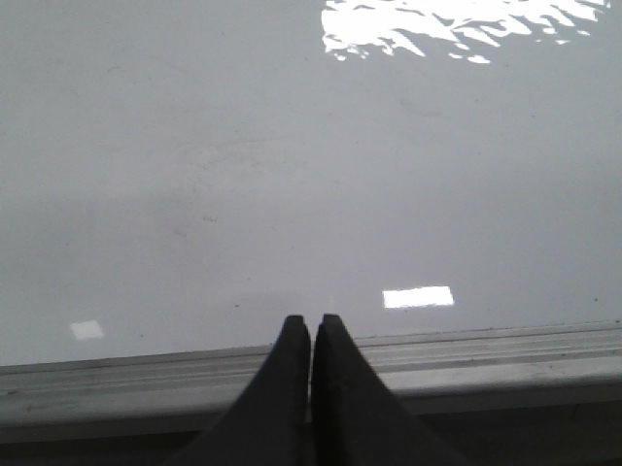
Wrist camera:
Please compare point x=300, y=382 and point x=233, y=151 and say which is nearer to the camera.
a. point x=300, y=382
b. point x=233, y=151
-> a
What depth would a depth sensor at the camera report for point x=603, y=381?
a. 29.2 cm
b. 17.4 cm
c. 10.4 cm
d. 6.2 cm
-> b
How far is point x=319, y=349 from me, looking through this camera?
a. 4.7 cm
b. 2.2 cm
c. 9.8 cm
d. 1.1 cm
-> c
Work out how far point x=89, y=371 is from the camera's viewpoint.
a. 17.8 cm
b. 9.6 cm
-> a
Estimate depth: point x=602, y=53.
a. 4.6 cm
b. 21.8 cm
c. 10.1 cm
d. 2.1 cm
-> b
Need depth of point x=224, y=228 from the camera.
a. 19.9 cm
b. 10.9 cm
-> a
